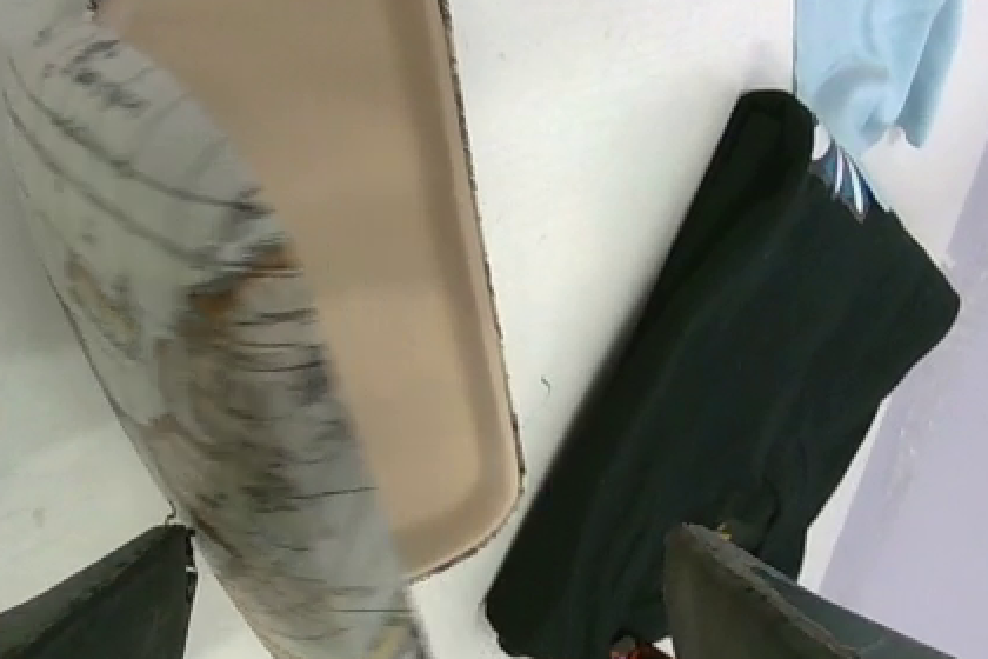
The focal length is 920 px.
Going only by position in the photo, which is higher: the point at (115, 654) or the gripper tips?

The gripper tips are higher in the photo.

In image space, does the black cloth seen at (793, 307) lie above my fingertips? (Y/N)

Y.

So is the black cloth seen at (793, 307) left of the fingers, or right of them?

Hmm, right.

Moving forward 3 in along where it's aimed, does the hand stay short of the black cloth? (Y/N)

Y

